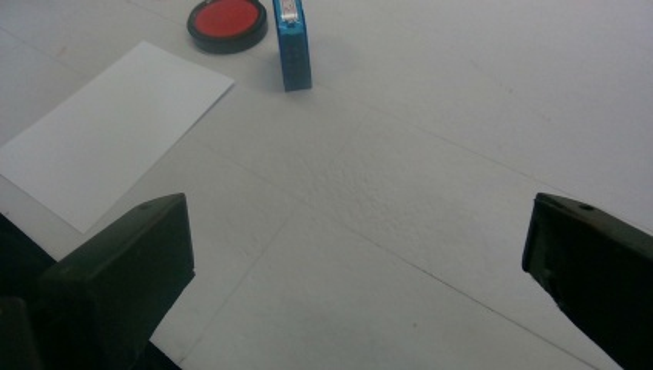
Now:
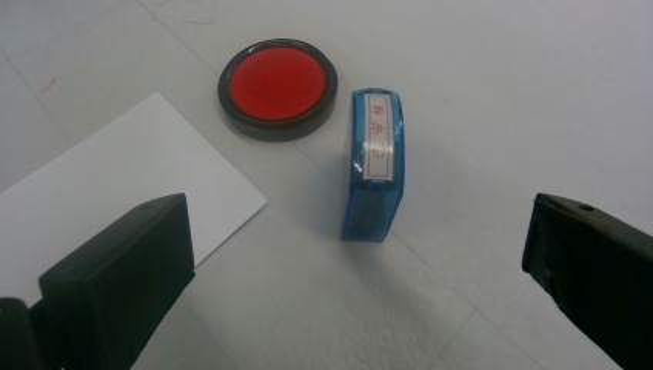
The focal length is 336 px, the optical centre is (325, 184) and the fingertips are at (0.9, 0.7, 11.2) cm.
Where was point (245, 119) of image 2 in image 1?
[208, 39]
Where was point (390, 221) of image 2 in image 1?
[308, 60]
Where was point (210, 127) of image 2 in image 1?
[186, 53]
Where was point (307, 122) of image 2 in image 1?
[251, 33]
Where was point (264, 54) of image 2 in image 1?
[215, 2]
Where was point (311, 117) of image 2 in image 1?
[253, 30]
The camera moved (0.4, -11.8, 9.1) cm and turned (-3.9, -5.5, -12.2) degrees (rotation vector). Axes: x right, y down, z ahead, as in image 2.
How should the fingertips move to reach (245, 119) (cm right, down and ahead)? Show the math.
Match in image 1: (208, 39)
Lens distortion: small
Corrected for the turn = (208, 39) rotated by (3.9, 5.5, 12.2) degrees = (275, -4)
Disparity in y = -4 - 119 = -123 px
Pixels from centre = -4 - 184 = -188 px
Depth = (focal length * move down - pixels from centre * move ahead) / disparity = (336 * (-11.8) - (-188) * 9.1) / (-123) = (-3964.8 - (-1710.8)) / (-123) = -2254 / (-123) = 18.3 cm
Right of the camera = (x - centre x) * depth / focal length = (245 - 325) * 18.3 / 336 = -4.4 cm
Down from the camera = (y - centre y) * depth / focal length = (119 - 184) * 18.3 / 336 = -3.5 cm
Offset = (right, down, depth) - fingertips = (-4.4, -3.5, 18.3) - (0.9, 0.7, 11.2) = (-5.3, -4.2, 7.1) cm
Would closing now pinch that exact spot? no
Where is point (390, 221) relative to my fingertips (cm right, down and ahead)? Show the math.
Match in image 1: (308, 60)
Lens distortion: small
Corrected for the turn = (308, 60) rotated by (3.9, 5.5, 12.2) degrees = (370, 36)
Disparity in y = 36 - 221 = -185 px
Pixels from centre = 36 - 184 = -148 px
Depth = (focal length * move down - pixels from centre * move ahead) / disparity = (336 * (-11.8) - (-148) * 9.1) / (-185) = (-3964.8 - (-1346.8)) / (-185) = -2618 / (-185) = 14.2 cm
Right of the camera = (x - centre x) * depth / focal length = (390 - 325) * 14.2 / 336 = 2.7 cm
Down from the camera = (y - centre y) * depth / focal length = (221 - 184) * 14.2 / 336 = 1.6 cm
Offset = (right, down, depth) - fingertips = (2.7, 1.6, 14.2) - (0.9, 0.7, 11.2) = (1.8, 0.9, 3.0) cm
Would closing now pinch that exact spot? no
